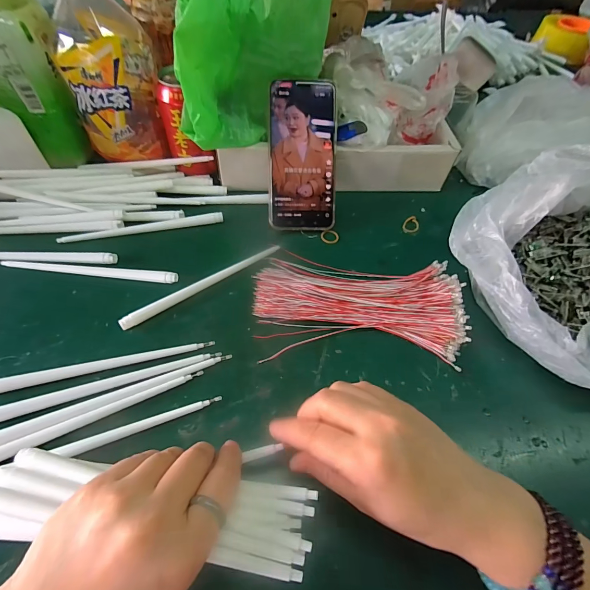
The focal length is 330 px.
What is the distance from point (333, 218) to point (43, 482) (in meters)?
0.35

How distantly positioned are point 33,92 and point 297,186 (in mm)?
300

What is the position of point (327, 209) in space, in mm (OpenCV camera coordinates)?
(39, -102, 392)

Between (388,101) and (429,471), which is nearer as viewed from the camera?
(429,471)

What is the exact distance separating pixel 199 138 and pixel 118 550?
1.154 ft

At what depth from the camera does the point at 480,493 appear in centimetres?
17.4

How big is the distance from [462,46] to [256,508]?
58.3 centimetres

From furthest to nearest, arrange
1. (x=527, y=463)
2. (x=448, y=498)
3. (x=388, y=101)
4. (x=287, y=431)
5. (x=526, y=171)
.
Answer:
(x=388, y=101) → (x=526, y=171) → (x=527, y=463) → (x=287, y=431) → (x=448, y=498)

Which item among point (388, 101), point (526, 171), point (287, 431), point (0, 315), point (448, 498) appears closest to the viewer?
point (448, 498)

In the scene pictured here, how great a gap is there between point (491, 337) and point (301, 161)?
27.7 centimetres

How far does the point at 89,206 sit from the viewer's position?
0.39 meters

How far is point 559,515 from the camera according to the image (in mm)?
178

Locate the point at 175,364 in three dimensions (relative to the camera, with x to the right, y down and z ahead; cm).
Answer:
(-10.6, 6.2, 28.9)

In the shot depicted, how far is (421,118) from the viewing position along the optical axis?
436 mm

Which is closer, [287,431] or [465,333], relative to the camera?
[287,431]

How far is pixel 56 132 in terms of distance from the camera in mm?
396

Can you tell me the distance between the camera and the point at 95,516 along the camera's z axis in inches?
5.71

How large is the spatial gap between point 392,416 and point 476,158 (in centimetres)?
43.2

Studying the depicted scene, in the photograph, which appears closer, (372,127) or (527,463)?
(527,463)

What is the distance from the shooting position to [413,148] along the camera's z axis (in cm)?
40.7

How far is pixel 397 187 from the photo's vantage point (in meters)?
0.44

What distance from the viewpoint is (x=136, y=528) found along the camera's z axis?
137mm

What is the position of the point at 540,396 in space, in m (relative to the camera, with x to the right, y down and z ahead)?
(0.221, 0.091, 0.296)
